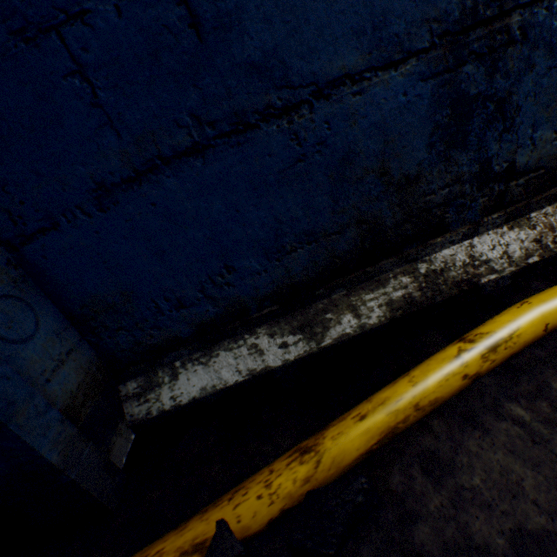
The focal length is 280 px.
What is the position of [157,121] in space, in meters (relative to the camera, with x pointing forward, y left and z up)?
(0.62, 0.27, 0.35)

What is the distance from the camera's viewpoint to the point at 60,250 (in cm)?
70

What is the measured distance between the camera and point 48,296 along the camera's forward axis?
0.74m

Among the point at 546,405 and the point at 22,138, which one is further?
the point at 22,138

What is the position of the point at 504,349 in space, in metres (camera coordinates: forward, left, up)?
(0.57, -0.47, -0.15)

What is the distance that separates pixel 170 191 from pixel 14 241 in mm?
400

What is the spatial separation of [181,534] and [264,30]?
97 centimetres

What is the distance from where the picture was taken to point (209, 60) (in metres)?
0.58

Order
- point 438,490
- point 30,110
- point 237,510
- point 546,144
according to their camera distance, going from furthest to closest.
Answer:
point 546,144 → point 30,110 → point 237,510 → point 438,490

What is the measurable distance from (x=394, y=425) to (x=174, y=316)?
2.02 feet

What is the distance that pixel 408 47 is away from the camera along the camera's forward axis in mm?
615

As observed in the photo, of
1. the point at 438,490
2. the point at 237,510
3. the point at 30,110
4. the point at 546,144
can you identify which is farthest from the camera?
the point at 546,144

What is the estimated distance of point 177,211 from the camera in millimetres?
695

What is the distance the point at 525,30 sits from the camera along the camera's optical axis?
0.63m

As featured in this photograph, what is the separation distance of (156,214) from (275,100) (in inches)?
15.3

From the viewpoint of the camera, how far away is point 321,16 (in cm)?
58

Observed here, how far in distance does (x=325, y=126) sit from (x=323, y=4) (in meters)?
0.22

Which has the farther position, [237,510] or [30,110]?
[30,110]

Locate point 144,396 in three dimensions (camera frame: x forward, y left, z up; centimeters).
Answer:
(84, 40, -35)

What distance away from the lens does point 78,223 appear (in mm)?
679

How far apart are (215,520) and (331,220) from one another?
68 centimetres

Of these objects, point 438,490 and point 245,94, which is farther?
point 245,94

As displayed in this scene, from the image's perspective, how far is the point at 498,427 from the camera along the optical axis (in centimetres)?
50
